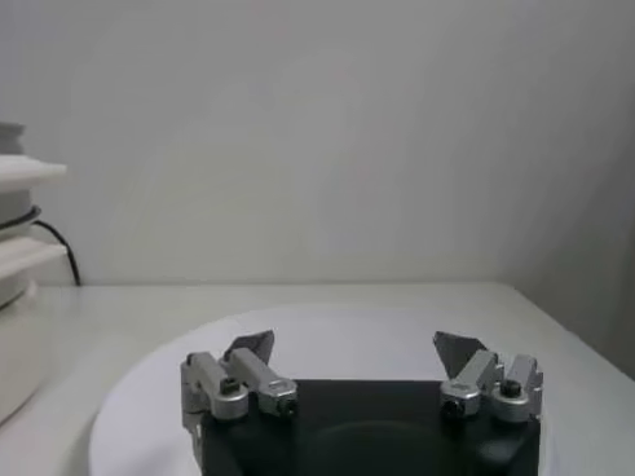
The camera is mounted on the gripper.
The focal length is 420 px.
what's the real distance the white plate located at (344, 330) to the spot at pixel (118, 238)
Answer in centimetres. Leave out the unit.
35.8

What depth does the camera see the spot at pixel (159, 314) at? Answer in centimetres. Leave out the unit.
51.8

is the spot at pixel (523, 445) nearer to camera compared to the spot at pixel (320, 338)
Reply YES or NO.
YES

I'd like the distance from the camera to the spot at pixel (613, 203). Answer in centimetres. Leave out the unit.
59.4

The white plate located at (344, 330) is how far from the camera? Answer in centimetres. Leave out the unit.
46.5

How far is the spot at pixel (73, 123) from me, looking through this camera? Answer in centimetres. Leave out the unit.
58.1

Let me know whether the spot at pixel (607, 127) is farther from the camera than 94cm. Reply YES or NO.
NO

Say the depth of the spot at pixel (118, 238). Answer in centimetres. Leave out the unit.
61.0

